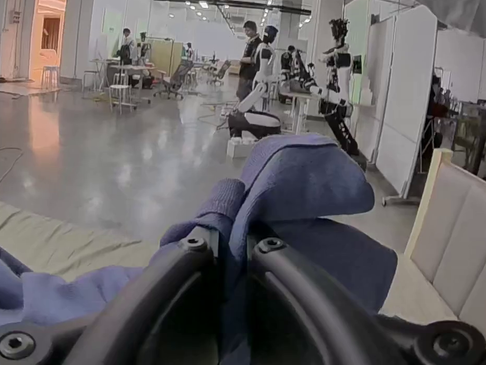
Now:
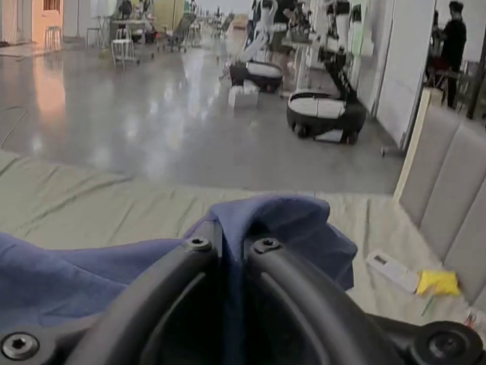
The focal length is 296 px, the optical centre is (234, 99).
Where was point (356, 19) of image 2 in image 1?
[357, 71]
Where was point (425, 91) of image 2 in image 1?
[436, 150]
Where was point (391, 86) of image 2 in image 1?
[392, 136]
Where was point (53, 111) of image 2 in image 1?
[47, 153]
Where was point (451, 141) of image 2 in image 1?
[464, 202]
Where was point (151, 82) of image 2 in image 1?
[147, 128]
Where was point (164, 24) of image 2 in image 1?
[161, 70]
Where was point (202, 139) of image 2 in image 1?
[201, 192]
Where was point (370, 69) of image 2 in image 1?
[369, 118]
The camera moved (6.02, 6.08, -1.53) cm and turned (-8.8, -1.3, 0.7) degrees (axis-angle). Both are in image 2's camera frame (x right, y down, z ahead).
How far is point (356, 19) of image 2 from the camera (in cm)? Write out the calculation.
In image 1: (357, 71)
Lens distortion: too large to triangulate
Depth ≈ 234.0 cm
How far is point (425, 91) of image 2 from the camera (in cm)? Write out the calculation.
In image 1: (436, 150)
Lens distortion: too large to triangulate
Depth ≈ 82.9 cm
